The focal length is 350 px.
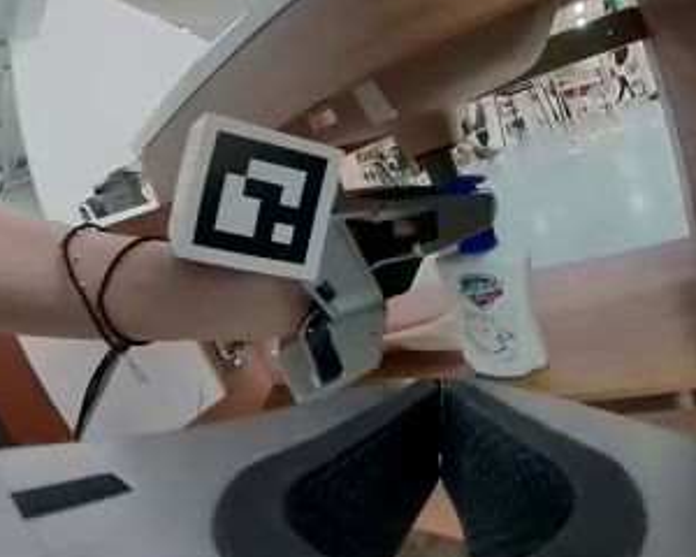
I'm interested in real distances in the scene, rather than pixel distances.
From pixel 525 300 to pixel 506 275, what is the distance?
2.4cm

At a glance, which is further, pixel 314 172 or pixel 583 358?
pixel 583 358

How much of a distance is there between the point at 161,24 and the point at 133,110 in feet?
4.700

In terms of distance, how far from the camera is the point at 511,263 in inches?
8.82

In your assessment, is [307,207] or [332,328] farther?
[332,328]

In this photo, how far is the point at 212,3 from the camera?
6532mm

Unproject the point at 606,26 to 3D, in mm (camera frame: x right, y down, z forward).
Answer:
(327, -327, 301)

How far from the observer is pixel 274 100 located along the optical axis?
0.236m

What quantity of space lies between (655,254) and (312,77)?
1.269ft

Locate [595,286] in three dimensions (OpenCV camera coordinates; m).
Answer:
(0.252, 0.018, 0.308)

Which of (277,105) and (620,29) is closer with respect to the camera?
(277,105)

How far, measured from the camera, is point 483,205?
20.9 centimetres

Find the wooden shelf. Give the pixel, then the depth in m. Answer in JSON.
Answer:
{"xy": [639, 337], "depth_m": 0.217}

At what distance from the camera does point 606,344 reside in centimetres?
23.3

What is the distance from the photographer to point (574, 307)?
11.73 inches

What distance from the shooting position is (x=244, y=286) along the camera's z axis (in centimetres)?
19.4

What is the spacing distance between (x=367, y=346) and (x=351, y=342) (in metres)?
0.012

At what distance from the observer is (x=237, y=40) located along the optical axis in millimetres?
233
